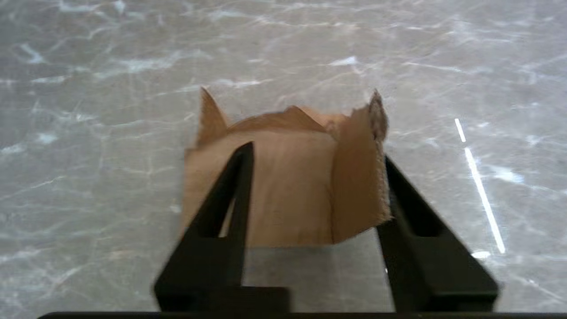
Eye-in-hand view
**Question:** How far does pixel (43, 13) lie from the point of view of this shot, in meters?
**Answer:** Somewhere near 0.205 meters.

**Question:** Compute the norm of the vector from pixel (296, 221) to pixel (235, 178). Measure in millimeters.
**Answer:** About 52 millimeters.

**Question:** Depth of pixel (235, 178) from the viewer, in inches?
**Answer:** It's roughly 4.6 inches from the lens.

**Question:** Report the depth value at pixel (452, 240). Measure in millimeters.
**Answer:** 83 millimeters.

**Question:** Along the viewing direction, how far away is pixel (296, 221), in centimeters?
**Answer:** Close to 15.5 centimeters.

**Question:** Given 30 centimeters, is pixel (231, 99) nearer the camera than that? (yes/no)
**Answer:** Yes.

